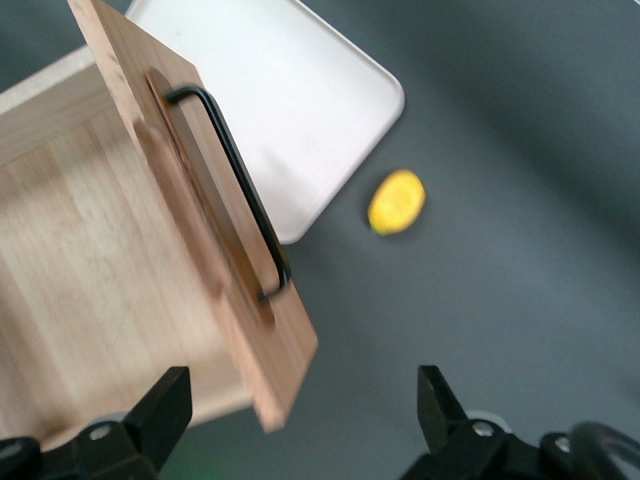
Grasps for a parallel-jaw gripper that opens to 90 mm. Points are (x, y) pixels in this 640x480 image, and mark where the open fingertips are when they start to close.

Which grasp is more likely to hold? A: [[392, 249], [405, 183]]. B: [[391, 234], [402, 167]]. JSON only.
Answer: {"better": "B", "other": "finger_hits_object"}

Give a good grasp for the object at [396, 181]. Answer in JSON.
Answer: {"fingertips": [[372, 188], [419, 219]]}

